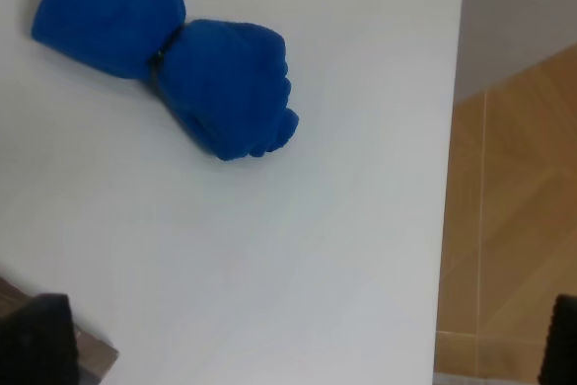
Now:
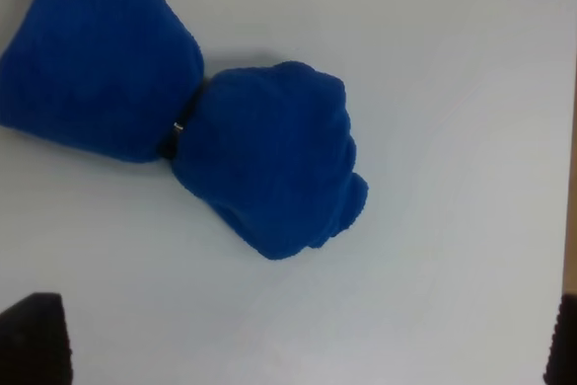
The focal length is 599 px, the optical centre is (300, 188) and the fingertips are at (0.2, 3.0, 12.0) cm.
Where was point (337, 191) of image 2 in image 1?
[275, 112]
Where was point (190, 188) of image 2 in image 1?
[168, 96]
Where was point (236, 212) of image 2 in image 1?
[200, 118]
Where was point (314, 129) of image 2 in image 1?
[262, 65]
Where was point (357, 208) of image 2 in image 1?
[289, 132]
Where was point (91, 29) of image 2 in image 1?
out of view
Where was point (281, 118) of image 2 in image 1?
[239, 53]
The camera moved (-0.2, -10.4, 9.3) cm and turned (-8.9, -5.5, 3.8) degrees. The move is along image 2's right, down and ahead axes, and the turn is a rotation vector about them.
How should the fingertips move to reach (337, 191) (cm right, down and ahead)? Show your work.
Match in image 1: (275, 112)
Lens distortion: small
With the camera's turn undone = (275, 112) rotated by (8.9, 5.5, -3.8) degrees = (324, 15)
Shift in y = 15 - 191 = -176 px
Pixels from centre = 15 - 188 = -173 px
Depth = (focal length × move down - pixels from centre × move ahead) / shift = (599 × (-10.4) - (-173) × 9.3) / (-176) = (-6229.6 - (-1608.9)) / (-176) = -4620.7 / (-176) = 26.3 cm
Right of the camera = (x - centre x) × depth / focal length = (337 - 300) × 26.3 / 599 = 1.6 cm
Down from the camera = (y - centre y) × depth / focal length = (191 - 188) × 26.3 / 599 = 0.1 cm
From the fingertips = (right, down, depth) - fingertips = (1.6, 0.1, 26.3) - (0.2, 3.0, 12.0) = (1.4, -2.9, 14.3) cm
Would closing now pinch that exact spot? no
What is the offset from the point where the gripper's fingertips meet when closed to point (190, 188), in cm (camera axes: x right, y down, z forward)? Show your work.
Match in image 1: (168, 96)
Lens distortion: small
With the camera's turn undone = (168, 96) rotated by (8.9, 5.5, -3.8) degrees = (215, 7)
Shift in y = 7 - 188 = -181 px
Pixels from centre = 7 - 188 = -181 px
Depth = (focal length × move down - pixels from centre × move ahead) / shift = (599 × (-10.4) - (-181) × 9.3) / (-181) = (-6229.6 - (-1683.3)) / (-181) = -4546.3 / (-181) = 25.1 cm
Right of the camera = (x - centre x) × depth / focal length = (190 - 300) × 25.1 / 599 = -4.6 cm
Down from the camera = (y - centre y) × depth / focal length = (188 - 188) × 25.1 / 599 = 0.0 cm
From the fingertips = (right, down, depth) - fingertips = (-4.6, 0.0, 25.1) - (0.2, 3.0, 12.0) = (-4.8, -3.0, 13.1) cm
Would closing now pinch that exact spot? no
